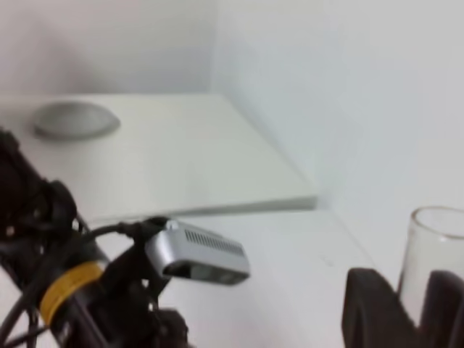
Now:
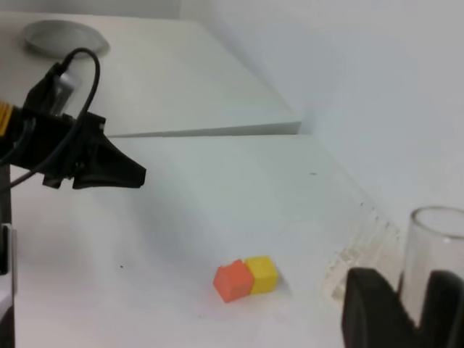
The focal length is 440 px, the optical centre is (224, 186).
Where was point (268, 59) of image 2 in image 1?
[283, 128]
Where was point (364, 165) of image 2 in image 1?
[386, 248]
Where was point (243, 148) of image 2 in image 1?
[246, 229]
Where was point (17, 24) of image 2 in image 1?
[30, 107]
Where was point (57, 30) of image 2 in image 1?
[68, 111]
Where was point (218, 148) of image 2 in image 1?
[216, 231]
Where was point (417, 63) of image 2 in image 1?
[435, 130]
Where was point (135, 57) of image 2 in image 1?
[144, 134]
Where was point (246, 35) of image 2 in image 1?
[262, 105]
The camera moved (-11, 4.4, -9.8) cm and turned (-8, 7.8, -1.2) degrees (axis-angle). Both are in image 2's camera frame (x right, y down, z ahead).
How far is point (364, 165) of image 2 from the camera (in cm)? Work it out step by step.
Same point in image 1: (386, 248)
Lens distortion: small
Without the rotation = (386, 248) rotated by (8, -7.8, 1.2) degrees = (319, 187)
Disparity in x = 319 - 364 = -45 px
Pixels from centre = 319 - 224 = 95 px
Depth = (focal length * move right - pixels from centre * move ahead) / disparity = (440 * (-11) - 95 * (-9.8)) / (-45) = (-4840 - (-931)) / (-45) = -3909 / (-45) = 86.9 cm
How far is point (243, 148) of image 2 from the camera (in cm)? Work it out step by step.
Same point in image 1: (246, 229)
Lens distortion: small
Without the rotation = (246, 229) rotated by (8, -7.8, 1.2) degrees = (186, 167)
Disparity in x = 186 - 243 = -57 px
Pixels from centre = 186 - 224 = -38 px
Depth = (focal length * move right - pixels from centre * move ahead) / disparity = (440 * (-11) - (-38) * (-9.8)) / (-57) = (-4840 - 372.4) / (-57) = -5212.4 / (-57) = 91.4 cm
